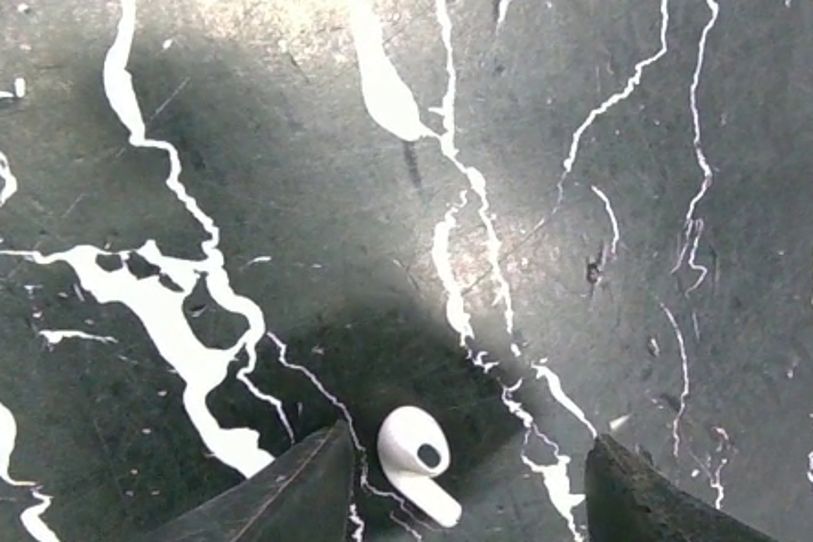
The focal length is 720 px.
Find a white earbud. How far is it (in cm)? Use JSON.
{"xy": [414, 447], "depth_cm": 15.7}
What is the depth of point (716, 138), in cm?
16.0
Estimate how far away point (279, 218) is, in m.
0.13
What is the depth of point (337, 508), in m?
0.13
